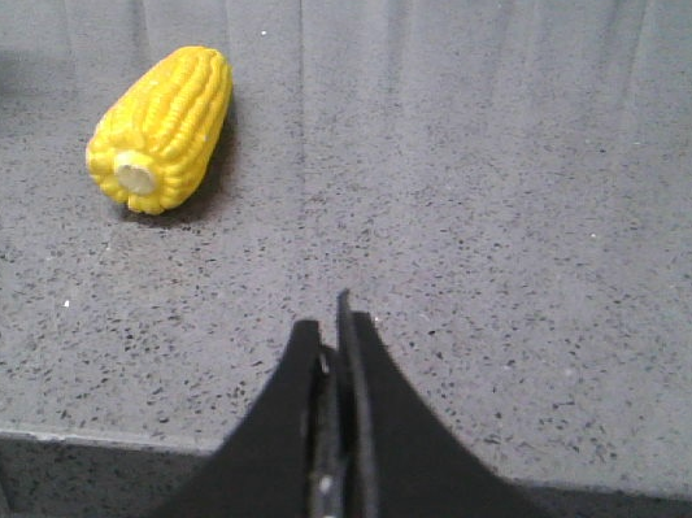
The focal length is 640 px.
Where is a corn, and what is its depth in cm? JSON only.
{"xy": [153, 140], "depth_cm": 27.0}
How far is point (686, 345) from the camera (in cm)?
22.5
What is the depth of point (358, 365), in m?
0.093
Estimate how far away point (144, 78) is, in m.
0.322
